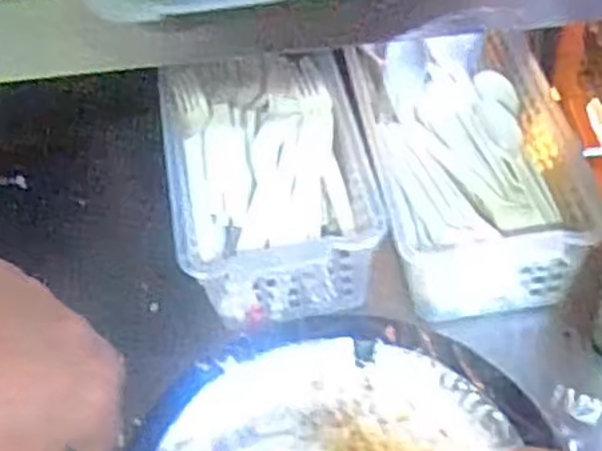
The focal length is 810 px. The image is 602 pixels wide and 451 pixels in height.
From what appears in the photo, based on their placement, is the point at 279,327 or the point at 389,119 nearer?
the point at 279,327

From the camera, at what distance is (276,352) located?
1.676ft

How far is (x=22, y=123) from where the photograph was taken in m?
0.52

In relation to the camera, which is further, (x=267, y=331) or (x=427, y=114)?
(x=427, y=114)

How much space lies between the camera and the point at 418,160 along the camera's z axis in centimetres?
58.0

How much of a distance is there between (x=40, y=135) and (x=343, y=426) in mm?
270

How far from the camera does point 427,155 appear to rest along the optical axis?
0.58 m

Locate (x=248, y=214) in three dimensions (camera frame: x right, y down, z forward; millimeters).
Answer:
(-36, -8, 559)

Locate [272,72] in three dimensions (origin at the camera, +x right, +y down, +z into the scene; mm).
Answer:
(-21, -114, 607)

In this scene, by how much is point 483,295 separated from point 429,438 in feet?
0.35

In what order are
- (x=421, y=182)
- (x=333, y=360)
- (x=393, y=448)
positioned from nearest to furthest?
(x=393, y=448) < (x=333, y=360) < (x=421, y=182)

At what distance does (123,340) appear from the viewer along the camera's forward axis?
0.55m

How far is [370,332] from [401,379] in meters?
0.04

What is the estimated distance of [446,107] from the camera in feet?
1.97

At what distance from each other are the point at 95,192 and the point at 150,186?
0.04 metres

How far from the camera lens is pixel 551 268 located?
1.687 ft

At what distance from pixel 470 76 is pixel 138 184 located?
0.857ft

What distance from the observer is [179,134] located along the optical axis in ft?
1.86

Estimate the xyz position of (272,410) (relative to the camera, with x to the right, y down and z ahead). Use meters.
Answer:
(-0.017, 0.113, 0.495)

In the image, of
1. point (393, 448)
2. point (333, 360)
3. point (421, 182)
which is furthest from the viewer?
point (421, 182)

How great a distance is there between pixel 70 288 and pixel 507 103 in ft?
1.12

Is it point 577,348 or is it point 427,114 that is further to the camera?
point 427,114

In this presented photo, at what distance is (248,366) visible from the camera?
0.51m
